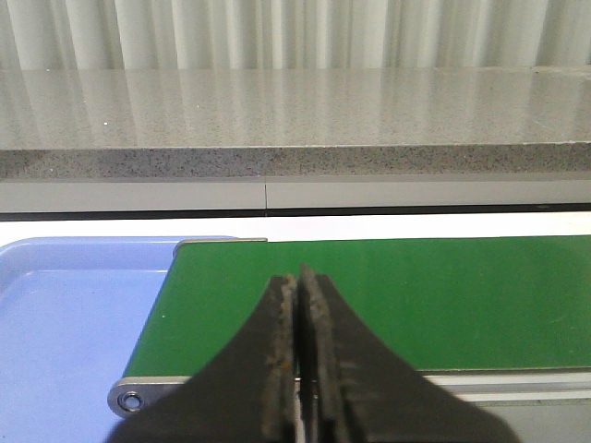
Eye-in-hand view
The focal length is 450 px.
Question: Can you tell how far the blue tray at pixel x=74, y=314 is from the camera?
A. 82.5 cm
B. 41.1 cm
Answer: B.

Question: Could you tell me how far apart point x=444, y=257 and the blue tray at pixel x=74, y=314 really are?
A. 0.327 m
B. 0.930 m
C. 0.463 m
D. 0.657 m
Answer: A.

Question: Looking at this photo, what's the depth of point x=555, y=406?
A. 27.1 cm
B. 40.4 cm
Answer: A.

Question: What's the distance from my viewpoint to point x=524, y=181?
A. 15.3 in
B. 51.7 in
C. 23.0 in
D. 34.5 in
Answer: C.

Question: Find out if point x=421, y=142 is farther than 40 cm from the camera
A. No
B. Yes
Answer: B.

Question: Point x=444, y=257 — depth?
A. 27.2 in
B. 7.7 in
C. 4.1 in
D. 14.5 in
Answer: D.

